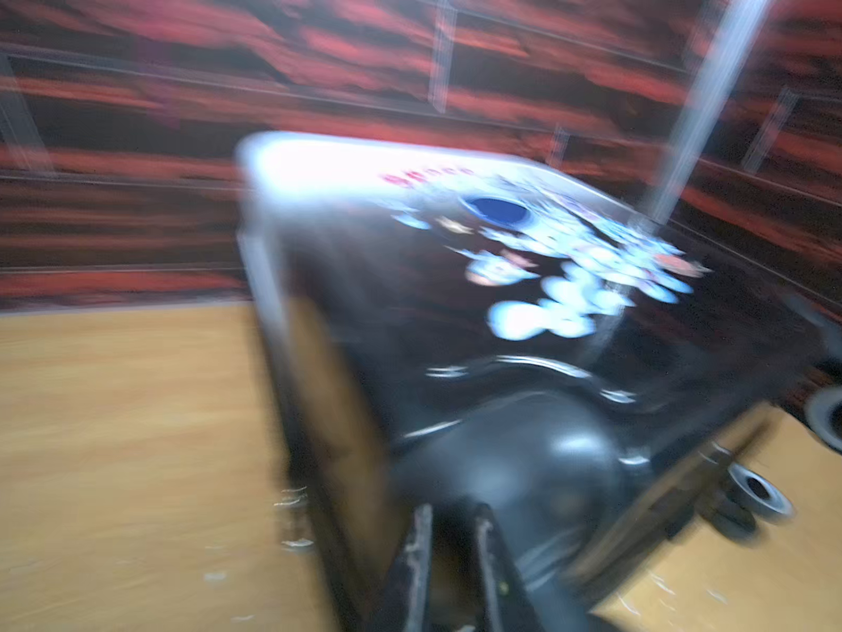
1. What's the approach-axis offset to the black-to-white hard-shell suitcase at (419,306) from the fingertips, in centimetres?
7.3 centimetres
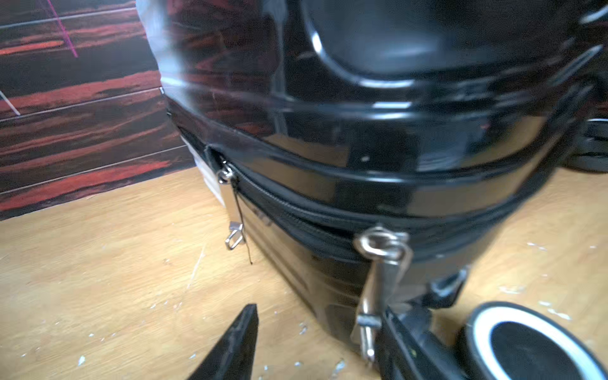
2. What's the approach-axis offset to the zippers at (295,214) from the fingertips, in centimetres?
1.4 centimetres
